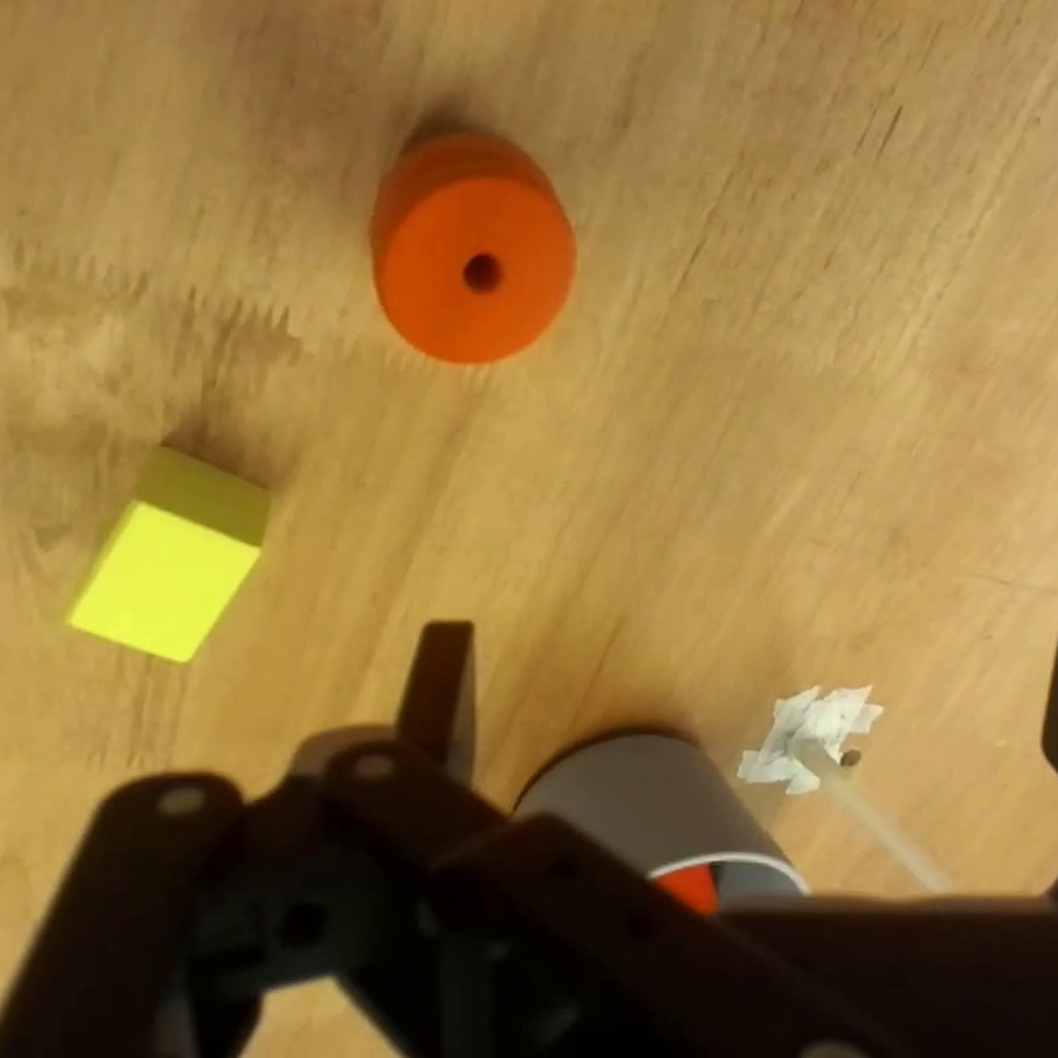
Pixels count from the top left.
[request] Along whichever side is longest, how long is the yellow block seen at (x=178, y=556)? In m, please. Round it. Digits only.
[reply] 0.04
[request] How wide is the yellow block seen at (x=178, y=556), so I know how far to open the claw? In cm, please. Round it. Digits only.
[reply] 3
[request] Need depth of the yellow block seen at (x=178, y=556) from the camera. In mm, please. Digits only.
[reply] 223
